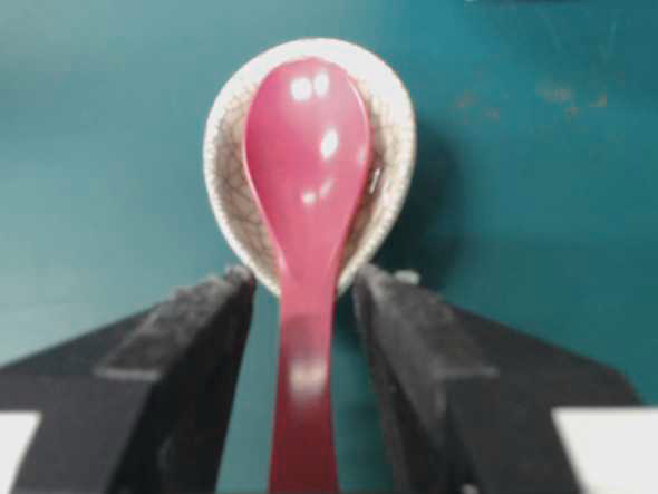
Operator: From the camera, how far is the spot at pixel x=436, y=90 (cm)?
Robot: Estimated at 25.1 cm.
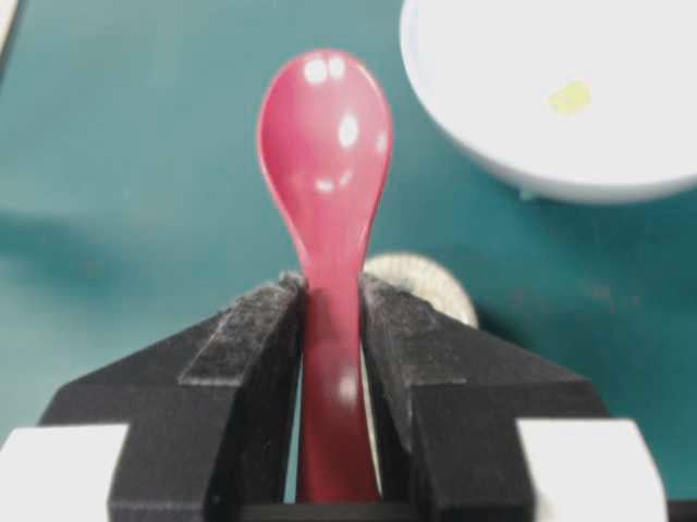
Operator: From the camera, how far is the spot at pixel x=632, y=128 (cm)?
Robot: Estimated at 30.4 cm.
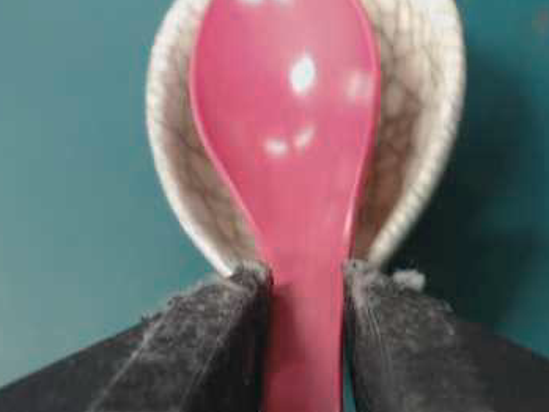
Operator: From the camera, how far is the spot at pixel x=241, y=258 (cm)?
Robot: Estimated at 18.5 cm.
